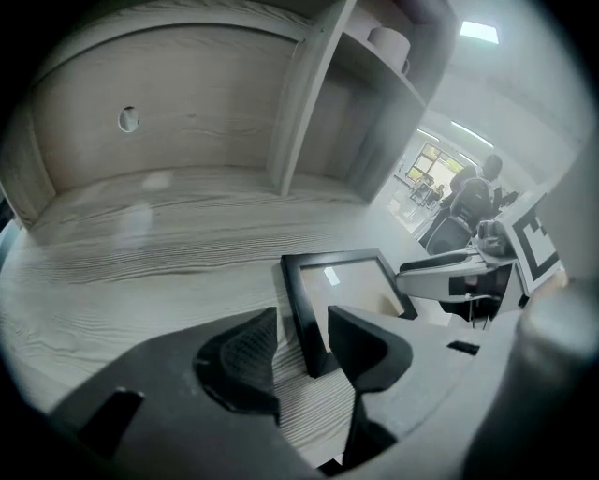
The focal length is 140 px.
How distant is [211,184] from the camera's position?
0.214 meters

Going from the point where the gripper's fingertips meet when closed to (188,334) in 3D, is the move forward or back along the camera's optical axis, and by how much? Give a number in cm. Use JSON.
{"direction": "back", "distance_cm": 6.3}

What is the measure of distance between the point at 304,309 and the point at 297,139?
21.3 cm

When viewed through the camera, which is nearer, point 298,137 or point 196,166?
point 298,137

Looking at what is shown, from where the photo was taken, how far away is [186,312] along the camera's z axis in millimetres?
92

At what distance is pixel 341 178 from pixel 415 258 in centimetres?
30.7

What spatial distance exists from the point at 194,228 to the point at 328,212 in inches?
8.39

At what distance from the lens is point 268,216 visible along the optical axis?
19.9 centimetres

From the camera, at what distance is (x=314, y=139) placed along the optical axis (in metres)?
0.301

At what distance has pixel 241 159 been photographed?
276mm

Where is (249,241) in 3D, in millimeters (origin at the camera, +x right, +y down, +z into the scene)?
(-61, 3, 160)

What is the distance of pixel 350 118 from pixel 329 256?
1.175ft

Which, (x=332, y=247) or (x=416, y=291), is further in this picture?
(x=332, y=247)

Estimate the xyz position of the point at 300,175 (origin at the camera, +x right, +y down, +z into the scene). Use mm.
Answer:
(-1, -159, 336)

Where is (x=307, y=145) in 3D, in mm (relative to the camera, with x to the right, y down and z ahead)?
(15, -227, 308)

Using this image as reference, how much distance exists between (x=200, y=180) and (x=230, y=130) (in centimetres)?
11.7

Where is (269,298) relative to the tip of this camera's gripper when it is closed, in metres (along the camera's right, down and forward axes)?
(-0.038, 0.002, 0.014)

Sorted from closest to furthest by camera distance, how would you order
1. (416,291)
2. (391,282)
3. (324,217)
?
(416,291) → (391,282) → (324,217)

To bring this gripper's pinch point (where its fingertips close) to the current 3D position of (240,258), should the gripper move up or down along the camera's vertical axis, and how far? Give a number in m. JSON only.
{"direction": "up", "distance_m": 0.033}

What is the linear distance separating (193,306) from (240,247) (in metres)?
0.076

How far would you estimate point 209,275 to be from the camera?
120mm

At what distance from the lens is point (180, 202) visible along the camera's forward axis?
165mm

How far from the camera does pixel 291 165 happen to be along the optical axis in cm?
20.4

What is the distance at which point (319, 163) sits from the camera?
0.360 meters

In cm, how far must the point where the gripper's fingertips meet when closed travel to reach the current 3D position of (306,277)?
3.3

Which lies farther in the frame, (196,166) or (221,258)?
(196,166)

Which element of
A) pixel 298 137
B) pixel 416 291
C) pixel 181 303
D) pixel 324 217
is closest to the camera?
pixel 181 303
